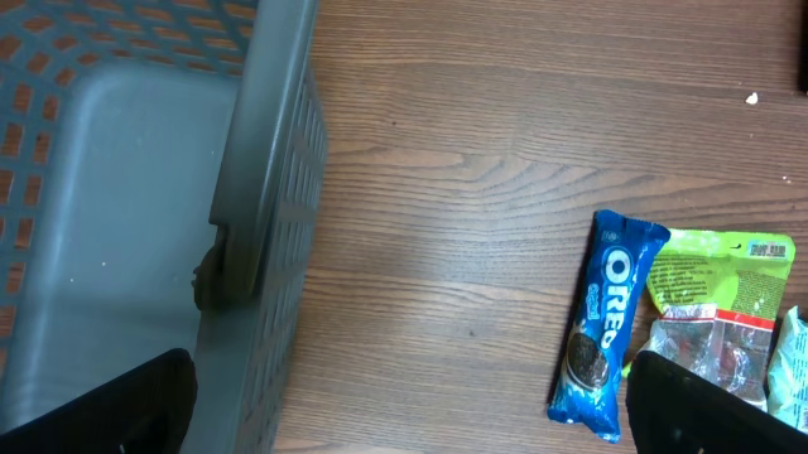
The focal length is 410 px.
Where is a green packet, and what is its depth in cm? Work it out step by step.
Pixel: (720, 271)
Endpoints: (652, 297), (773, 321)
Size in the image = √((773 - 652)² + (321 - 297)²) = 123 px
True size ≈ 11.0 cm
Depth = focal length × true size / size in the image = 410 × 11.0 / 123 = 36.7 cm
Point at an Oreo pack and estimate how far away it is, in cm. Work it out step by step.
Pixel: (629, 238)
Endpoints: (583, 423), (634, 220)
Size in the image = √((634 - 583)² + (423 - 220)²) = 209 px
True size ≈ 18.8 cm
Depth = focal length × true size / size in the image = 410 × 18.8 / 209 = 36.9 cm
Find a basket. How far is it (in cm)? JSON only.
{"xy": [164, 151], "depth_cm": 38.2}
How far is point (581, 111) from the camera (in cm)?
39.8
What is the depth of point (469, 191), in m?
0.392
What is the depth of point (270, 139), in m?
0.122
